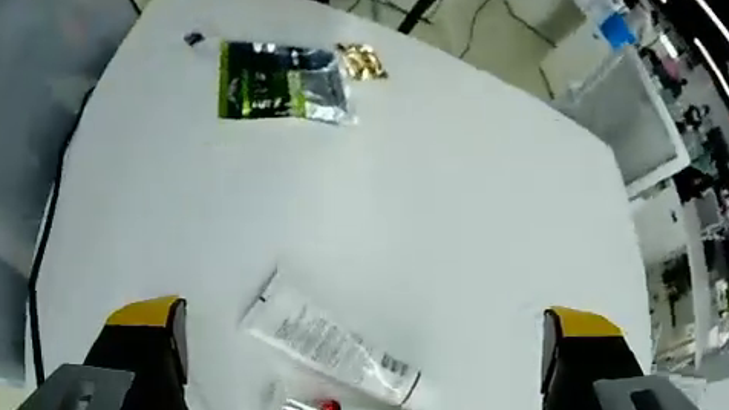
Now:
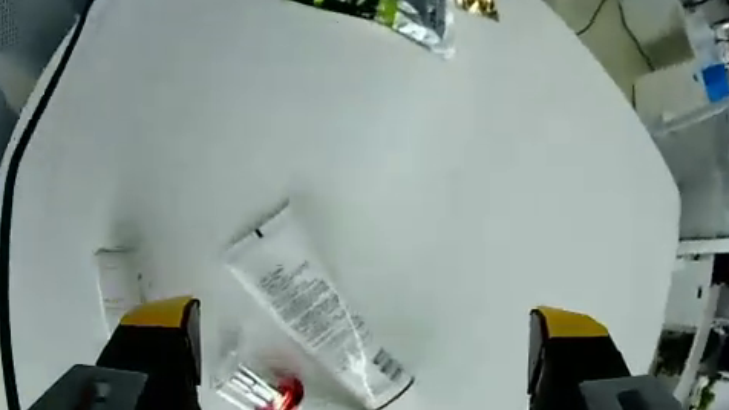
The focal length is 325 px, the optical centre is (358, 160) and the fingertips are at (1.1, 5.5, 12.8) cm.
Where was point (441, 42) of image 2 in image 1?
[347, 114]
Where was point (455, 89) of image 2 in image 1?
[369, 147]
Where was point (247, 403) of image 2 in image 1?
out of view
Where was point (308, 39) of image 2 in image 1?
[246, 145]
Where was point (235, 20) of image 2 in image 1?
[187, 146]
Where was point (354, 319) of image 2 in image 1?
[354, 338]
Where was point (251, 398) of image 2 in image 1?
out of view
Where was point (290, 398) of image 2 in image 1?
out of view
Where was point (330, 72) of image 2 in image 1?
[271, 166]
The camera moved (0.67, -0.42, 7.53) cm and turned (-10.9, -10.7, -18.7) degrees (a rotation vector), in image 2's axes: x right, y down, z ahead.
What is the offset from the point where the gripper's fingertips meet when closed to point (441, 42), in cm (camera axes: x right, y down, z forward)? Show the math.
In image 1: (347, 114)
Lens distortion: too large to triangulate
Depth: about 27.7 cm
Right of the camera: about 7.6 cm
Down from the camera: about -10.9 cm
From the fingertips = (right, down, depth) - fingertips = (7.6, -10.9, 27.7) - (1.1, 5.5, 12.8) = (6.5, -16.4, 14.9) cm
Would the fingertips close on that exact spot? no
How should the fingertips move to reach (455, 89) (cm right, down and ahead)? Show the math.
In image 1: (369, 147)
Lens distortion: too large to triangulate
Depth: about 27.5 cm
Right of the camera: about 8.6 cm
Down from the camera: about -6.3 cm
From the fingertips = (right, down, depth) - fingertips = (8.6, -6.3, 27.5) - (1.1, 5.5, 12.8) = (7.5, -11.8, 14.7) cm
Would the fingertips close on that exact spot? no
